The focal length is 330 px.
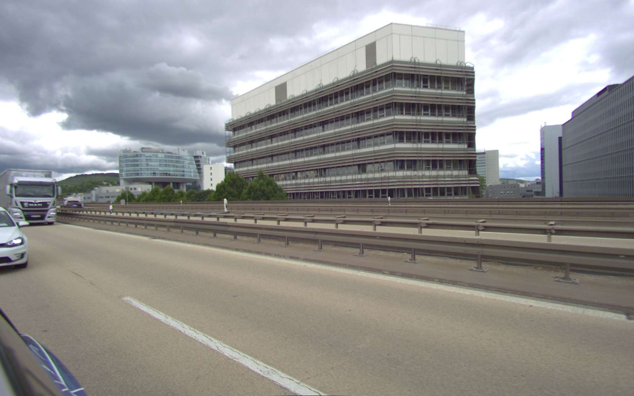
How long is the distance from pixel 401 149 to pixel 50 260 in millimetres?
46368

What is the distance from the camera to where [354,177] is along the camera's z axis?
56673 mm

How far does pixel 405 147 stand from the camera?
51090 mm

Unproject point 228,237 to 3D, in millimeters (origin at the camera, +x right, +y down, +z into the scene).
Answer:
(-3174, 1485, 12524)

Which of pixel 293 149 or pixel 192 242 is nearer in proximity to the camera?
pixel 192 242

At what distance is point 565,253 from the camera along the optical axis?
5.06m

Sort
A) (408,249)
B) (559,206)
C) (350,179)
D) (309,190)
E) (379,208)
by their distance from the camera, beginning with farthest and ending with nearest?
(309,190) > (350,179) > (379,208) > (559,206) > (408,249)

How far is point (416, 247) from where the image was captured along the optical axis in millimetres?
6641

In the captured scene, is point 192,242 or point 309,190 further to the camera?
point 309,190

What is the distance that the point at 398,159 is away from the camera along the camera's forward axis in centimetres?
4919

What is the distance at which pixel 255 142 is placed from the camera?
79673 millimetres

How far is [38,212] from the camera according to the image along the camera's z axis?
942 inches

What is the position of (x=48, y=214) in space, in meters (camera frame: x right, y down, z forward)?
(-19.59, 1.29, 24.43)

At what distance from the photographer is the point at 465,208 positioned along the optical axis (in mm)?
19750

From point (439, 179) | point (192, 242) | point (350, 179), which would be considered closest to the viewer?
point (192, 242)

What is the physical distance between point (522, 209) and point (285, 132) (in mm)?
57291

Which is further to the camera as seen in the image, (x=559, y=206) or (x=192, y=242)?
(x=559, y=206)

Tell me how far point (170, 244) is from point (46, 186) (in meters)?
19.5

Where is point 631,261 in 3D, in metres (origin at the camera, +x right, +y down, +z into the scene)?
(4.44, 0.87, 4.58)

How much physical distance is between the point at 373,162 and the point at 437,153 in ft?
33.5

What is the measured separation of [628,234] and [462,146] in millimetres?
52117

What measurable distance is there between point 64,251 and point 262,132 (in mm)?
67917

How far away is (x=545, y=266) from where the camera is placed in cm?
602
